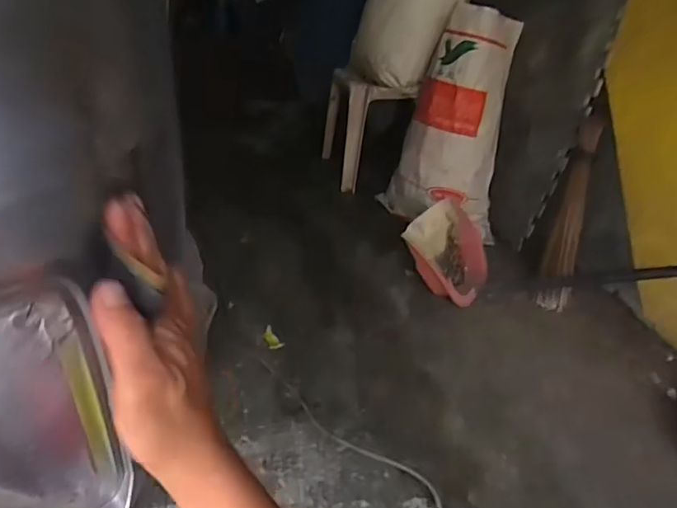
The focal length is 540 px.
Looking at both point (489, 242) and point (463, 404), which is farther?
point (489, 242)

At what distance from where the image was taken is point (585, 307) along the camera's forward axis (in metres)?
1.531

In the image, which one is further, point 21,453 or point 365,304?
point 365,304

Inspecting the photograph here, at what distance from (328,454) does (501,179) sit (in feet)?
3.901

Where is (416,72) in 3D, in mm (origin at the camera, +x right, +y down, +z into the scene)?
(268, -622, 1838)

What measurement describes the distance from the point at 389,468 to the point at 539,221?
0.962 meters

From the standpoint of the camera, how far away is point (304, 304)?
147.1 centimetres

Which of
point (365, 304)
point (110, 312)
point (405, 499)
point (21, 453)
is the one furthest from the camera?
point (365, 304)

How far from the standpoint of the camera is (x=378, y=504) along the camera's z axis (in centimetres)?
97.9

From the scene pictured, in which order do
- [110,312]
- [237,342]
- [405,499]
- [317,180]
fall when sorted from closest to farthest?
[110,312] < [405,499] < [237,342] < [317,180]

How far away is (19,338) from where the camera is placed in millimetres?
318

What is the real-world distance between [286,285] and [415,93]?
839mm

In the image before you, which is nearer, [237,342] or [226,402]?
[226,402]

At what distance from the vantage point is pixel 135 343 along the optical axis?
29.8 cm

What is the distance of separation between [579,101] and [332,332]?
980 millimetres

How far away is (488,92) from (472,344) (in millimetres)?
790

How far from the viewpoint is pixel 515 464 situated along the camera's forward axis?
105.1 cm

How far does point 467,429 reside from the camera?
1144mm

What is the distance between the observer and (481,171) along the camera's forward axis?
1741 millimetres

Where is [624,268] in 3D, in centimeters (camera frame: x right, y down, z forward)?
(78.3, 4.0, 145.5)

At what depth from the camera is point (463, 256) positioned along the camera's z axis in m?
1.594

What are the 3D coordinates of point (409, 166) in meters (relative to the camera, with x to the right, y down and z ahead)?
(0.239, -0.295, 1.806)

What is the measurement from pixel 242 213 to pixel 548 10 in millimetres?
1184
